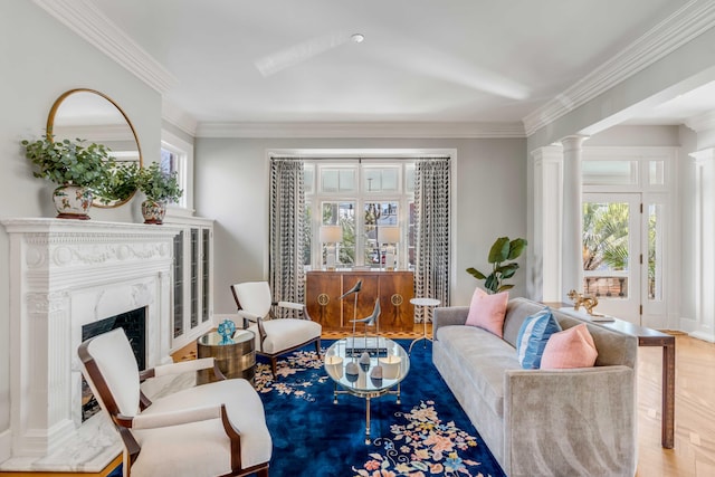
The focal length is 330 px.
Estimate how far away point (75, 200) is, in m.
2.141
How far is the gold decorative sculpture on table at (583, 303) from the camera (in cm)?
263.9
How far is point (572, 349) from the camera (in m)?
1.961
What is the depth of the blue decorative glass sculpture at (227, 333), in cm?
281.2
